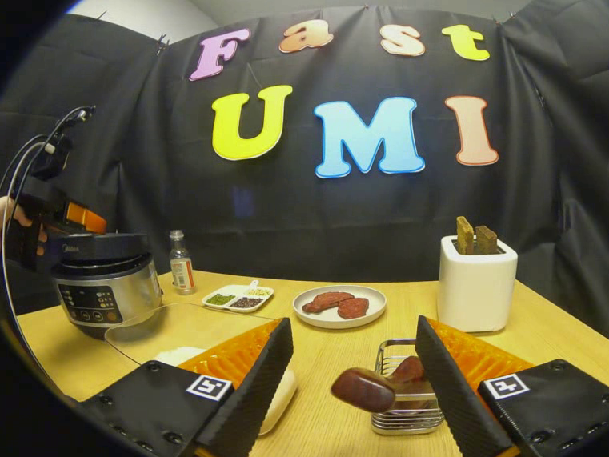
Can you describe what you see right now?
Your gripper is over a wooden table set with kitchen items and food, in front of a black curtain with colourful letters reading "Fast UMI".
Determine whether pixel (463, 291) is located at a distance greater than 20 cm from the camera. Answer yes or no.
yes
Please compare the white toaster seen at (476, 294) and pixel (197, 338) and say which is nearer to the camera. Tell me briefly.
That would be the white toaster seen at (476, 294).
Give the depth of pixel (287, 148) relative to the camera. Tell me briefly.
About 79.6 cm from the camera.
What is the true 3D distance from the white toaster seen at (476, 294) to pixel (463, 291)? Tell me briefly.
Approximately 2.2 cm.
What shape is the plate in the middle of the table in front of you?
Round
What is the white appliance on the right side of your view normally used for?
Toasting bread
